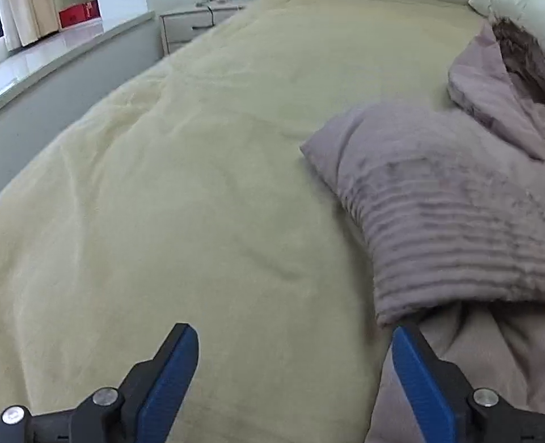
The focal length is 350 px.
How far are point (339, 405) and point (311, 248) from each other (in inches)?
3.80

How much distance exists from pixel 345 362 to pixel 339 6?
1.124 m

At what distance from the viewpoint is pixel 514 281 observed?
142mm

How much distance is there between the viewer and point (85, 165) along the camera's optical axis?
30.8 centimetres

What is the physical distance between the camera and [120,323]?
0.181 m

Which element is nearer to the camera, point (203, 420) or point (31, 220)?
point (203, 420)

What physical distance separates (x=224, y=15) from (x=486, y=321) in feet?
5.871

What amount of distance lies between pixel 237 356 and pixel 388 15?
1042 mm

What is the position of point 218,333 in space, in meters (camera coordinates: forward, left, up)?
(0.176, 0.029, -0.058)

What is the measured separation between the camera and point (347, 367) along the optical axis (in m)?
0.156

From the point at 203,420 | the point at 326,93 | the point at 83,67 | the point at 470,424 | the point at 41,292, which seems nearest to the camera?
the point at 470,424

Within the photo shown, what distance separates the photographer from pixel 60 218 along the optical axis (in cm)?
25.5

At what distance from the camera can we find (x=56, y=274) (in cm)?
21.2

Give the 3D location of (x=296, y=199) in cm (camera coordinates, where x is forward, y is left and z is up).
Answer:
(24.5, -1.7, 1.5)

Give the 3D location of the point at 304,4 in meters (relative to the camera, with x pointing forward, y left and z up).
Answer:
(0.991, -0.097, 0.714)

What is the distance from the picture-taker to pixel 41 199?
278 millimetres

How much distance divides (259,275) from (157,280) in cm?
6.2

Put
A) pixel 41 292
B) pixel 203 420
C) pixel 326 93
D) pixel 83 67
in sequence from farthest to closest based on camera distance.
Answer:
pixel 83 67
pixel 326 93
pixel 41 292
pixel 203 420

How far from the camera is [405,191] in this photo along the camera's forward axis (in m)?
0.181

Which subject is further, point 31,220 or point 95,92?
point 95,92

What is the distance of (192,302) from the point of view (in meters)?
0.190

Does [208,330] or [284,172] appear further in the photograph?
[284,172]

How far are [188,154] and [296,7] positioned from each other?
2.931 feet
